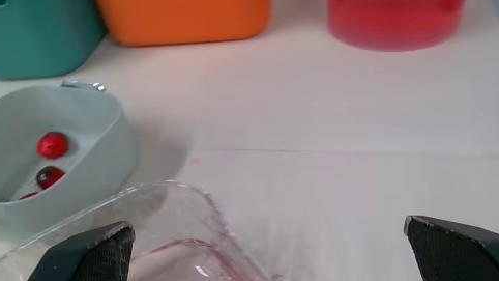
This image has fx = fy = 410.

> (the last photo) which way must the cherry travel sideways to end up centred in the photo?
Right
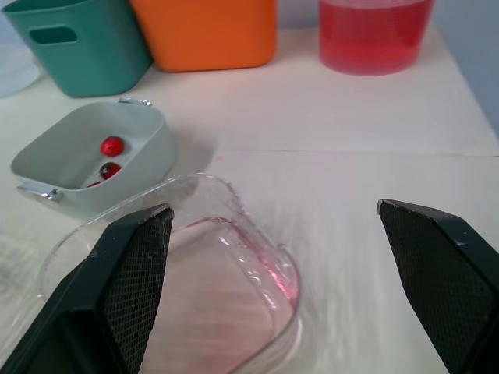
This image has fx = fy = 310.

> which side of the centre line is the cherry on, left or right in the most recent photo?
Left
